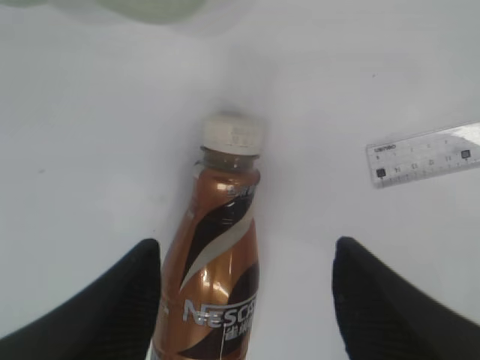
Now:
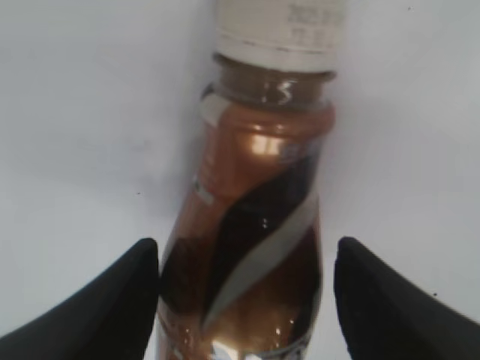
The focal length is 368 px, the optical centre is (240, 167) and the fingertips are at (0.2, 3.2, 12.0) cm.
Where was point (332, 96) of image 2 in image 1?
[258, 167]
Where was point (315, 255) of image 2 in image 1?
[252, 250]
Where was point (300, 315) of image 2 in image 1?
[243, 284]
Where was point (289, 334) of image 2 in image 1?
[237, 295]
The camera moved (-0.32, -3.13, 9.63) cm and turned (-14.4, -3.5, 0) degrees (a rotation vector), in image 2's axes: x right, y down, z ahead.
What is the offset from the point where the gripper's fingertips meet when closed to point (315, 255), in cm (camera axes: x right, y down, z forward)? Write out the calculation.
Same point in image 1: (252, 250)
Lens distortion: small
With the camera's turn undone = (252, 250) rotated by (14.4, 3.5, 0) degrees = (274, 156)
Parallax in y = 156 − 255 = -99 px
Pixels from centre = 156 − 167 = -11 px
Depth = (focal length × move down − pixels from centre × move ahead) / parallax = (368 × (-3.13) − (-11) × 9.63) / (-99) = (-1151.84 − (-105.93)) / (-99) = -1045.91 / (-99) = 10.6 cm
Right of the camera = (x − centre x) × depth / focal length = (315 − 240) × 10.6 / 368 = 2.2 cm
Down from the camera = (y − centre y) × depth / focal length = (255 − 167) × 10.6 / 368 = 2.5 cm
From the fingertips = (right, down, depth) − fingertips = (2.2, 2.5, 10.6) − (0.2, 3.2, 12.0) = (2.0, -0.7, -1.4) cm
Between the fingers? maybe
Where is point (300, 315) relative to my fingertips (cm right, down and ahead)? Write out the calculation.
Same point in image 1: (243, 284)
Lens distortion: small
With the camera's turn undone = (243, 284) rotated by (14.4, 3.5, 0) degrees = (265, 188)
Parallax in y = 188 − 315 = -127 px
Pixels from centre = 188 − 167 = 21 px
Depth = (focal length × move down − pixels from centre × move ahead) / parallax = (368 × (-3.13) − 21 × 9.63) / (-127) = (-1151.84 − 202.23) / (-127) = -1354.07 / (-127) = 10.7 cm
Right of the camera = (x − centre x) × depth / focal length = (300 − 240) × 10.7 / 368 = 1.7 cm
Down from the camera = (y − centre y) × depth / focal length = (315 − 167) × 10.7 / 368 = 4.3 cm
From the fingertips = (right, down, depth) − fingertips = (1.7, 4.3, 10.7) − (0.2, 3.2, 12.0) = (1.5, 1.1, -1.3) cm
Between the fingers? yes
